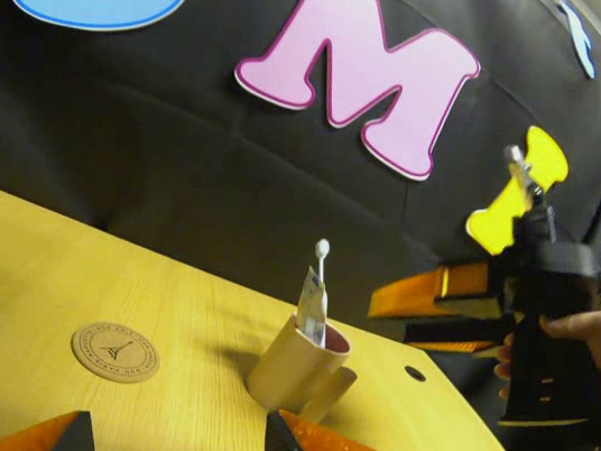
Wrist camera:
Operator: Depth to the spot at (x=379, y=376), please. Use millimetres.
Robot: 525 millimetres.
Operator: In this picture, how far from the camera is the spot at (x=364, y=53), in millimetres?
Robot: 499 millimetres.
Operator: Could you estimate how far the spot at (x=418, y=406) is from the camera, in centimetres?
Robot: 49 centimetres.
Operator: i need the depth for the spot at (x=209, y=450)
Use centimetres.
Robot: 23 centimetres.
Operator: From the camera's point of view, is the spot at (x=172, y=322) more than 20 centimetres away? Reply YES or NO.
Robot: YES.
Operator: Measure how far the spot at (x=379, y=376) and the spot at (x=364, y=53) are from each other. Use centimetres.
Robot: 56 centimetres.
